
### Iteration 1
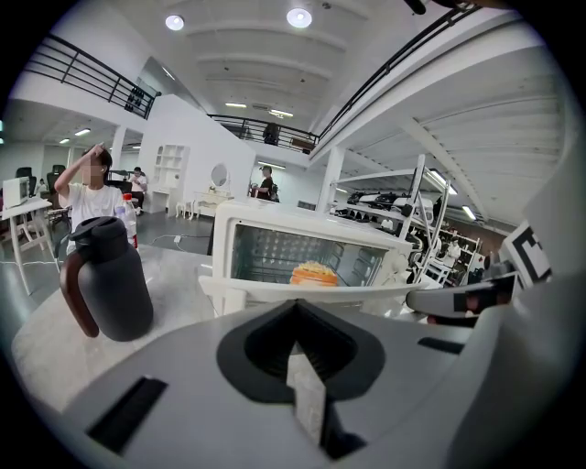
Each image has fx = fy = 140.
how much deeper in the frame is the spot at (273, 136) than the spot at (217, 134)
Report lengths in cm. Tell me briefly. The gap is 175 centimetres.
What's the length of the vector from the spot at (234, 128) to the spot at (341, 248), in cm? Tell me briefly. 584 centimetres or so.
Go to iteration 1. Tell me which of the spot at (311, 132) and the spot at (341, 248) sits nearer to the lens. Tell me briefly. The spot at (341, 248) is closest.
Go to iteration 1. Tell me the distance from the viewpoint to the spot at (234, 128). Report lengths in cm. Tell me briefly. The depth is 414 centimetres.

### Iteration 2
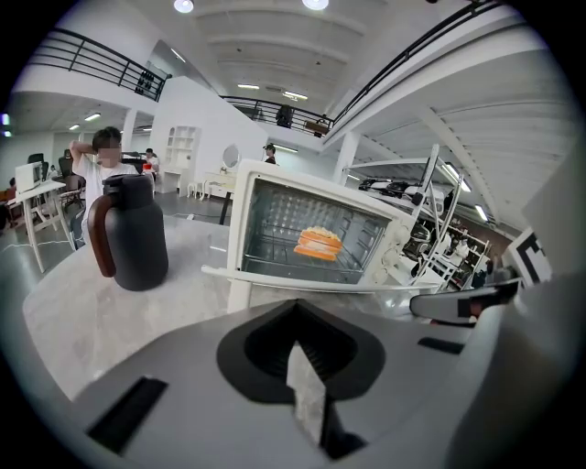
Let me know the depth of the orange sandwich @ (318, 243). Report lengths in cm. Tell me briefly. 33 centimetres from the camera.
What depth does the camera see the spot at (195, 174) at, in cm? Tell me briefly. 301 centimetres from the camera.
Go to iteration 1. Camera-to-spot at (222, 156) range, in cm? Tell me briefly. I'd estimate 304 centimetres.
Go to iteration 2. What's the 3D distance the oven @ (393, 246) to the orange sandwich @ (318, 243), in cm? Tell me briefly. ~19 centimetres
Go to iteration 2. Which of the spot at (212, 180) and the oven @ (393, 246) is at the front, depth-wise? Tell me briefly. The oven @ (393, 246) is closer.
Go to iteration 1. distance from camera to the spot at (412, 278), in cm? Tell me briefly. About 124 centimetres from the camera.
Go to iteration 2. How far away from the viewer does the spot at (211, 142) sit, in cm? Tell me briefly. That's 285 centimetres.
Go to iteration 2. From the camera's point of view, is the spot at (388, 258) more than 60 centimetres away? No.
